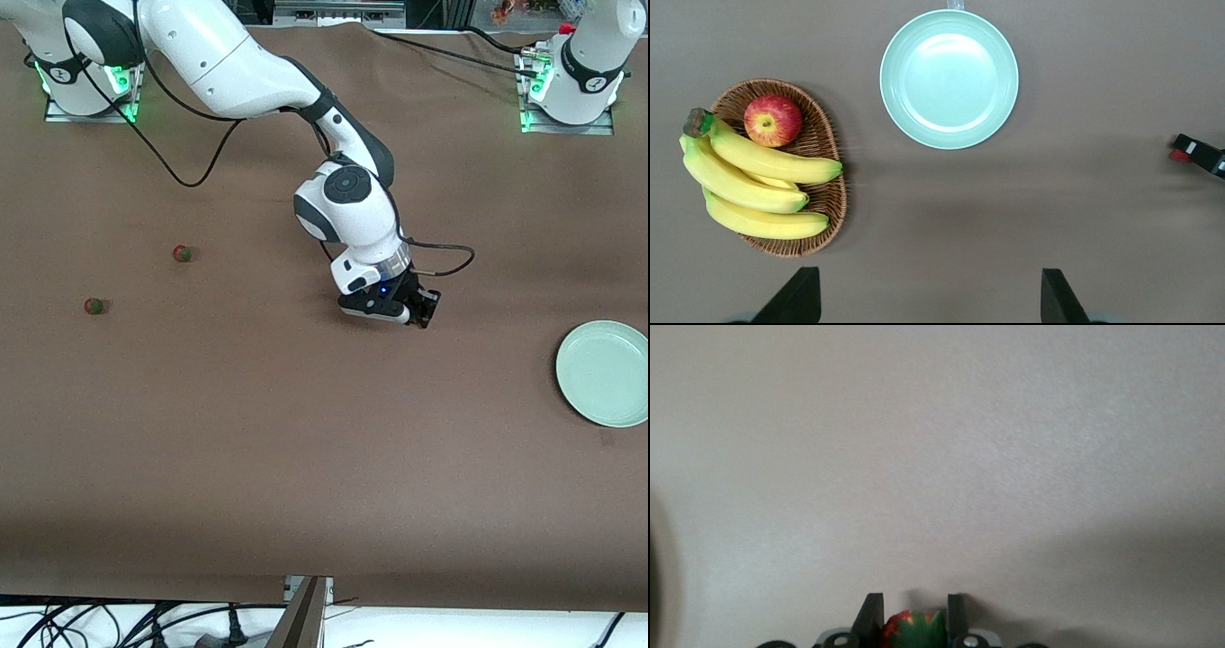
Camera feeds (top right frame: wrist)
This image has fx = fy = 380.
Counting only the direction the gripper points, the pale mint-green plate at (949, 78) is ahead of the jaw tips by 39.6 centimeters.
